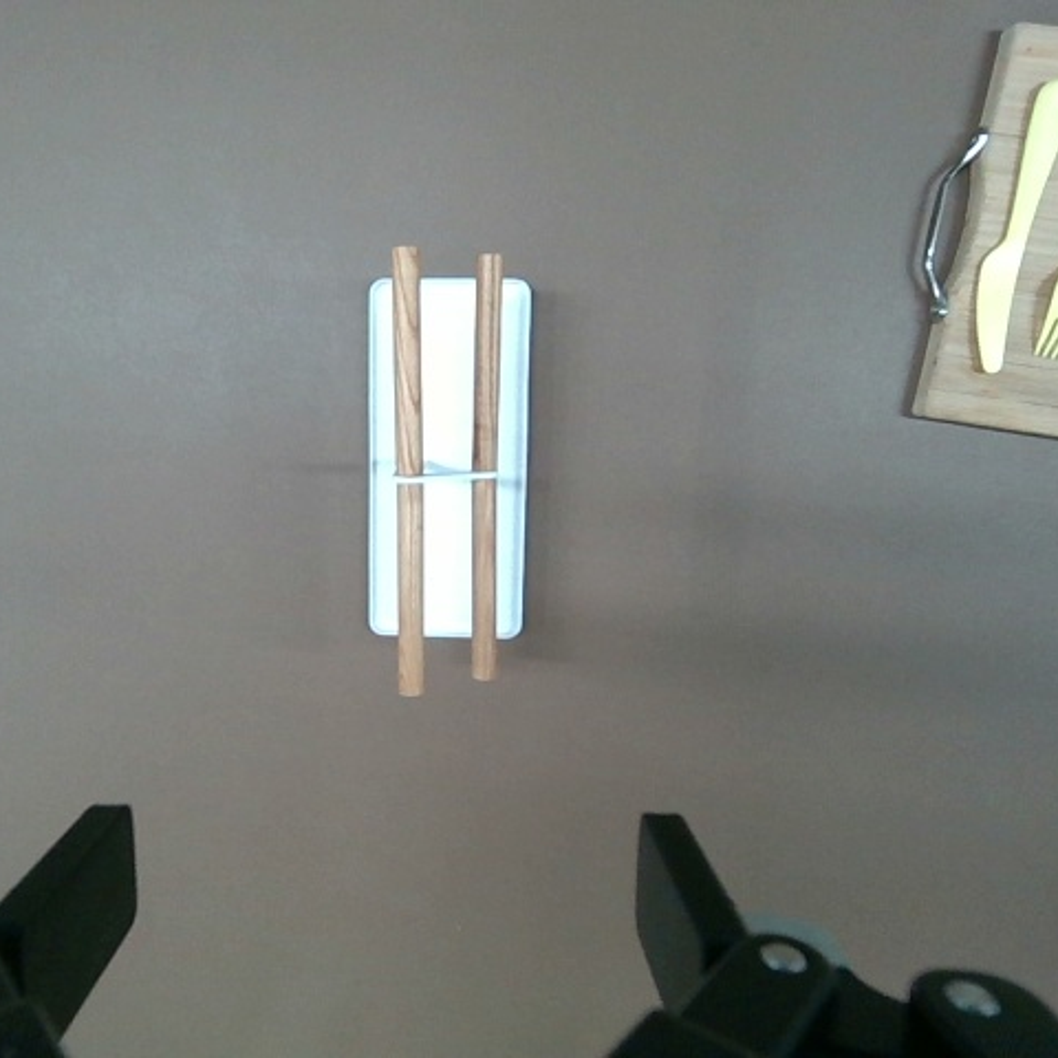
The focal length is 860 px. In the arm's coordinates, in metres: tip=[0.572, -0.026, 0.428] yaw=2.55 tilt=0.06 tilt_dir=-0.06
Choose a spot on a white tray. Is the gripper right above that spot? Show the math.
White tray: at (446, 298)
Going straight down, the gripper lands at: (457, 561)
Error right in the picture ≈ -0.004 m
Error up in the picture ≈ 0.169 m
Picture right, in the arm's axes = (cos(yaw), sin(yaw)) = (cos(2.55), sin(2.55)) = (-0.830, 0.558)
Picture up, in the arm's axes = (-sin(yaw), cos(yaw)) = (-0.558, -0.830)
Move = error right * picture right + error up * picture up = -0.004 * (-0.830, 0.558) + 0.169 * (-0.558, -0.830) = (-0.091, -0.143) m
Goal = tip + move = (0.572, -0.026) + (-0.091, -0.143) = (0.481, -0.169) m
Distance to move = sqrt((-0.091)^2 + (-0.143)^2) = 0.169 m
Lined up (within 0.02 m)? 0.169 >= 0.02, so no
